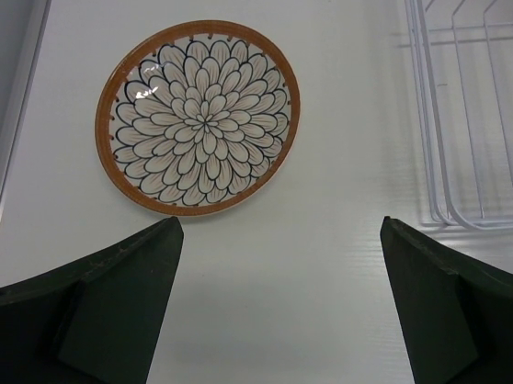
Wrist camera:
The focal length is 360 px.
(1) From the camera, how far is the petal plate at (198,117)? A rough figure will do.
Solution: 37cm
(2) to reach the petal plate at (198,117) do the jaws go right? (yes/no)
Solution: no
